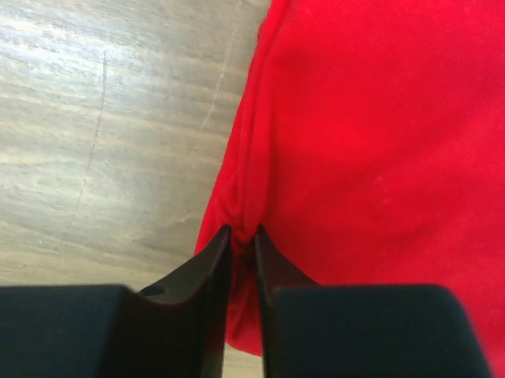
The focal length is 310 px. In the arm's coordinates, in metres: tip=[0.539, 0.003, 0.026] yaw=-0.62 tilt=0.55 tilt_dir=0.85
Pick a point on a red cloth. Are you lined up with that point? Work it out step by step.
Red cloth: pixel (365, 155)
Going straight down, the gripper lands at: (242, 231)
Error right in the picture ~ 0.058 m
Error up in the picture ~ 0.035 m
Picture right, in the arm's axes = (cos(yaw), sin(yaw)) = (cos(-0.62), sin(-0.62)) = (0.814, -0.581)
Picture up, in the arm's axes = (-sin(yaw), cos(yaw)) = (0.581, 0.814)
Move = error right * picture right + error up * picture up = 0.058 * (0.814, -0.581) + 0.035 * (0.581, 0.814) = (0.068, -0.005) m
Target = tip + move = (0.539, 0.003) + (0.068, -0.005) = (0.607, -0.002) m
Length of the move = sqrt(0.068**2 + (-0.005)**2) = 0.068 m
Lined up (within 0.02 m)? 0.068 >= 0.02, so no
